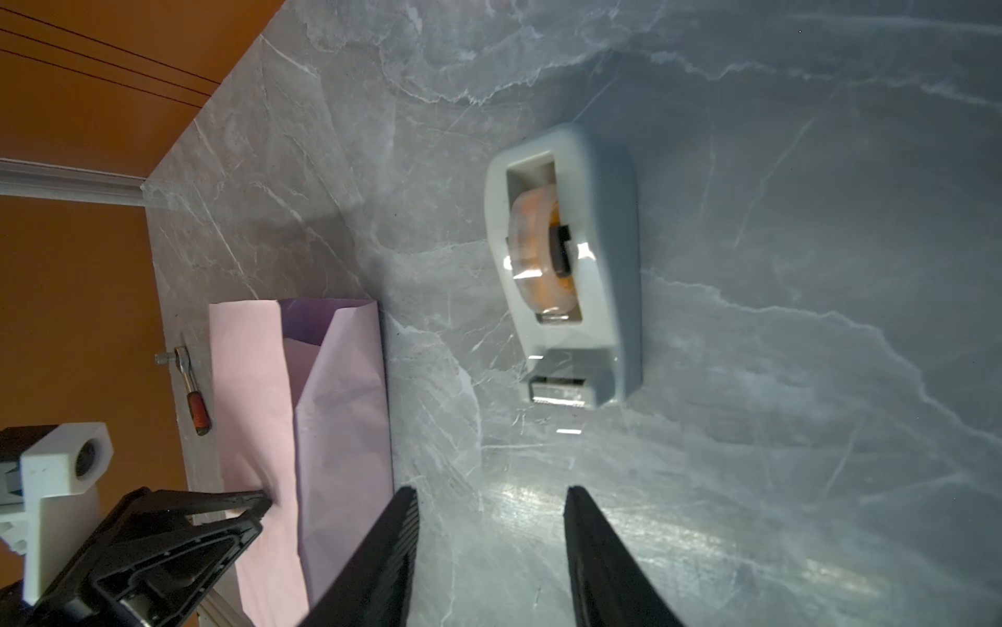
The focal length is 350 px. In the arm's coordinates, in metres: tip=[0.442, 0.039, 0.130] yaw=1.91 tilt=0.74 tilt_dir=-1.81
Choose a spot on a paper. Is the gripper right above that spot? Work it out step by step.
Paper: at (335, 413)
Where the gripper would land: (616, 390)
Offset right in the image ≈ -0.176 m
Offset up in the image ≈ -0.034 m
Image right, in the arm's axes = (cos(yaw), sin(yaw)) = (cos(1.91), sin(1.91)) = (-0.333, 0.943)
Image up, in the arm's axes = (-sin(yaw), cos(yaw)) = (-0.943, -0.333)
Move = offset right × image right + offset up × image up = -0.176 × (-0.333, 0.943) + (-0.034) × (-0.943, -0.333) = (0.091, -0.155) m
Target = tip + move = (0.442, 0.039) + (0.091, -0.155) = (0.533, -0.116) m
Distance to move = √(0.091² + (-0.155)²) = 0.180 m
Lined up (within 0.02 m)? 0.180 ≥ 0.02, so no
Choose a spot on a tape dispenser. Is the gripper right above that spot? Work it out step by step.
Tape dispenser: at (596, 271)
Where the gripper would land: (616, 390)
Offset right in the image ≈ 0.004 m
Offset up in the image ≈ 0.058 m
Image right, in the arm's axes = (cos(yaw), sin(yaw)) = (cos(1.91), sin(1.91)) = (-0.333, 0.943)
Image up, in the arm's axes = (-sin(yaw), cos(yaw)) = (-0.943, -0.333)
Move = offset right × image right + offset up × image up = 0.004 × (-0.333, 0.943) + 0.058 × (-0.943, -0.333) = (-0.056, -0.016) m
Target = tip + move = (0.442, 0.039) + (-0.056, -0.016) = (0.386, 0.023) m
Distance to move = √((-0.056)² + (-0.016)²) = 0.058 m
Lined up (within 0.02 m)? 0.058 ≥ 0.02, so no
